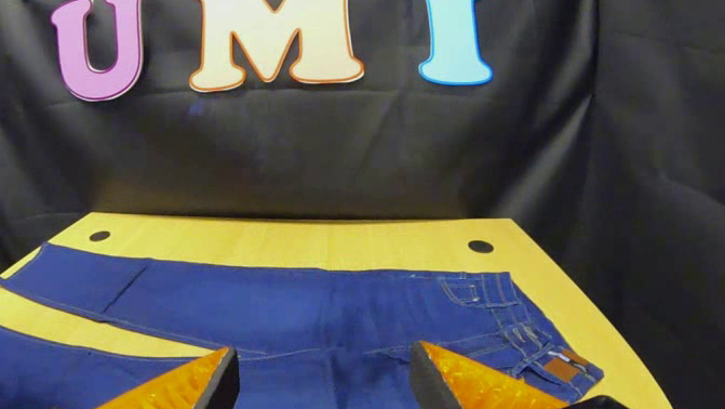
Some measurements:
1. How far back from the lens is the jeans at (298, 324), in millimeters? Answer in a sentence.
The distance between the lens and the jeans at (298, 324) is 449 millimeters.
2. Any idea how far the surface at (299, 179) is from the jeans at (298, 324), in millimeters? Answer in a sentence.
The distance of the surface at (299, 179) from the jeans at (298, 324) is about 422 millimeters.
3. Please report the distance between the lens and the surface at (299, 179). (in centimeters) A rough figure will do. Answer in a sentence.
Looking through the camera, the surface at (299, 179) is about 78 centimeters away.
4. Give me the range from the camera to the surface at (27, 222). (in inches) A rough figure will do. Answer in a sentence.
The distance between the lens and the surface at (27, 222) is 28 inches.
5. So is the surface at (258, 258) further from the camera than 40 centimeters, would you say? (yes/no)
Yes.
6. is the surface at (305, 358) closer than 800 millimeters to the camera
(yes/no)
Yes.
